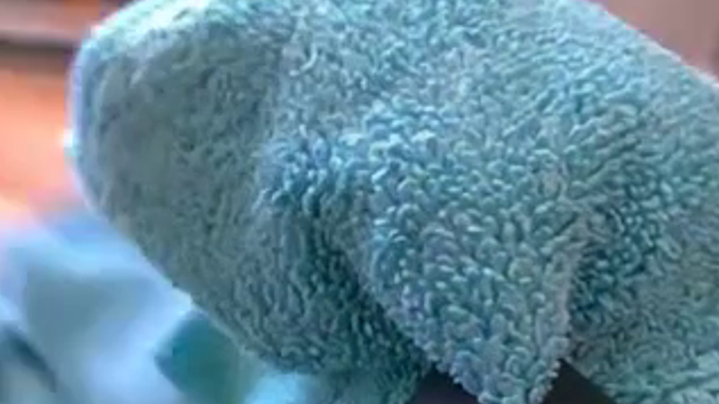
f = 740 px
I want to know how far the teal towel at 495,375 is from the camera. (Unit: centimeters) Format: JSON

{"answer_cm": 8.6}

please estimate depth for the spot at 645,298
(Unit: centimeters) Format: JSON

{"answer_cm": 9.9}

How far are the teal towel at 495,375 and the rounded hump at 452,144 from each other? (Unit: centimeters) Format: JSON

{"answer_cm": 3.1}

